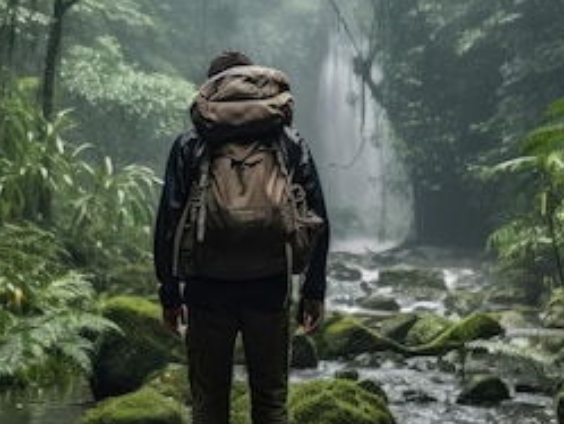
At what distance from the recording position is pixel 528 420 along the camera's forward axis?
5.75 meters

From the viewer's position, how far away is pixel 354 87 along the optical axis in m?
38.2

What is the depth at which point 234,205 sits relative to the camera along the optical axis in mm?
3194

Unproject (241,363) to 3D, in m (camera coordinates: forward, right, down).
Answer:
(8.57, -0.43, 1.55)

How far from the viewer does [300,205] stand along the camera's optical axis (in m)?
3.39

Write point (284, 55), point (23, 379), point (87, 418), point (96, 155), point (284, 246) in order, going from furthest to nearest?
point (284, 55) → point (96, 155) → point (23, 379) → point (87, 418) → point (284, 246)

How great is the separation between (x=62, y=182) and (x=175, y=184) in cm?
852

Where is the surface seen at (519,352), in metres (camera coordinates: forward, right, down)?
(7.65, 2.14, 1.26)

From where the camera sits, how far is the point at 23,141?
10.9m

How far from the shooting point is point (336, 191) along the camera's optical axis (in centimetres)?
4382

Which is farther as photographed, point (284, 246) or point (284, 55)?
point (284, 55)

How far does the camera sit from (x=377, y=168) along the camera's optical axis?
43.5 meters

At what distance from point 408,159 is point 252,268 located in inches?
1007

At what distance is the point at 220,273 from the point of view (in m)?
3.24

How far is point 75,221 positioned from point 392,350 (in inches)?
191

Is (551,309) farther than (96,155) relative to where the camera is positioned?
No

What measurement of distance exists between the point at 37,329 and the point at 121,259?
3851 mm

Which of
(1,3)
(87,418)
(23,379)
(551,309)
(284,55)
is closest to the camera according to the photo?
(87,418)

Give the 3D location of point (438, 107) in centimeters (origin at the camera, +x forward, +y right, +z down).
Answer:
(2783, 525, -353)

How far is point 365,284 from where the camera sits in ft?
59.2

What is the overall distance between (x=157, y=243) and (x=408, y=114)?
83.6ft

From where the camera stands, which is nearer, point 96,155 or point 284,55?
point 96,155

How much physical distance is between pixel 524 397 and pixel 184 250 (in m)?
4.13
